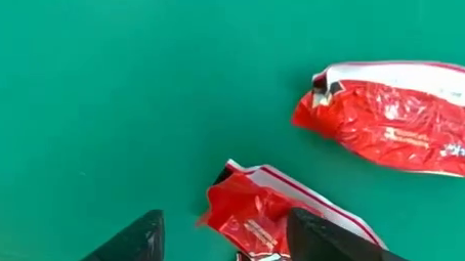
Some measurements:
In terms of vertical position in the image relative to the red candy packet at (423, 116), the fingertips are further down.
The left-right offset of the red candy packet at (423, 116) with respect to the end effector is 0.07 m to the right.
